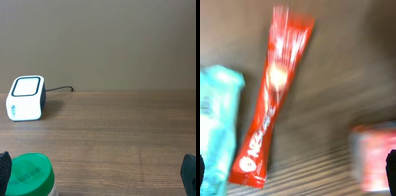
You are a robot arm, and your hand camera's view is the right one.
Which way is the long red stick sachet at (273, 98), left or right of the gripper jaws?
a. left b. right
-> a.
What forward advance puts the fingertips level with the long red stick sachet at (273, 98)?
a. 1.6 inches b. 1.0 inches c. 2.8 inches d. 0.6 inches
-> c.
